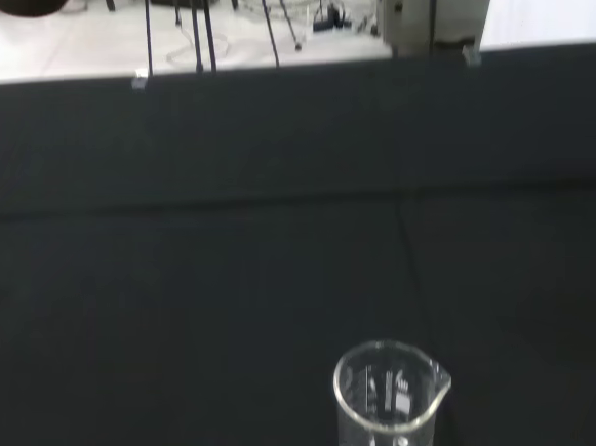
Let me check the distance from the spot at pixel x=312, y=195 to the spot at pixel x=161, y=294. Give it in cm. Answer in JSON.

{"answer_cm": 21}

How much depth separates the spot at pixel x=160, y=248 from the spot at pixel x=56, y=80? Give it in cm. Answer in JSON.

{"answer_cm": 29}

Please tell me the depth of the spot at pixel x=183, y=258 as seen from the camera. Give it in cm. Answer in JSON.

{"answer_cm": 63}

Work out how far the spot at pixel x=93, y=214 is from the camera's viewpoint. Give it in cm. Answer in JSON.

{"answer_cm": 69}

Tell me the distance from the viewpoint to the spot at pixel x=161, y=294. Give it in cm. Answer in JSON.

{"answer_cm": 59}

